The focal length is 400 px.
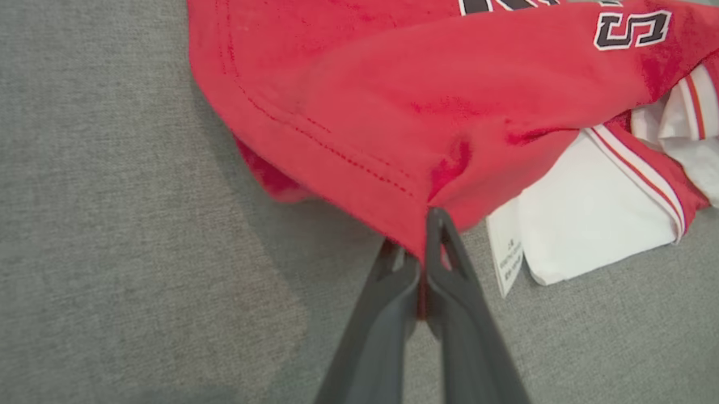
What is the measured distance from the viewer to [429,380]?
15.9 cm

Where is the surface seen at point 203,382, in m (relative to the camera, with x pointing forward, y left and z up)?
(0.137, 0.051, -0.060)

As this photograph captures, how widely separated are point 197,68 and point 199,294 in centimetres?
9.0

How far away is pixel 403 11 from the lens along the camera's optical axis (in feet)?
0.681

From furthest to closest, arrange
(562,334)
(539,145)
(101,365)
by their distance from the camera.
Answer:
(562,334)
(539,145)
(101,365)

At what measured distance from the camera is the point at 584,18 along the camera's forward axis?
0.220 metres

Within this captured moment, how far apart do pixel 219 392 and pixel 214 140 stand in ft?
0.307

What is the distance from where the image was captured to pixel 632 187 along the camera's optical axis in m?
0.222

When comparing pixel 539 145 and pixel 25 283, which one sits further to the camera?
pixel 539 145

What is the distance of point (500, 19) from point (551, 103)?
0.180ft

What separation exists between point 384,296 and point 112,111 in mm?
138

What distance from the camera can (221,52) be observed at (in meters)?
0.174

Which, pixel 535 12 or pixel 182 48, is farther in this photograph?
pixel 535 12

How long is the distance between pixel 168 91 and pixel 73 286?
8.0cm

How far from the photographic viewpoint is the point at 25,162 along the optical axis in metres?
0.144

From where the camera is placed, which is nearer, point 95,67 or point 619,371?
point 95,67

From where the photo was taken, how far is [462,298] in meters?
0.074

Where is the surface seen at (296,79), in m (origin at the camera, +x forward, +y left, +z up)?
(0.168, 0.025, 0.051)

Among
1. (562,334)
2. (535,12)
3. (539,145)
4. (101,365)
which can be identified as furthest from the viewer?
(535,12)

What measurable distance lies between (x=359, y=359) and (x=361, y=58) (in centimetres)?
13.6

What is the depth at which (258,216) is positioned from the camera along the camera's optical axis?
0.159m

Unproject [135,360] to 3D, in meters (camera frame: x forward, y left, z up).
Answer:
(0.134, 0.071, -0.051)

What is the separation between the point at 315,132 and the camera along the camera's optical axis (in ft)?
0.446
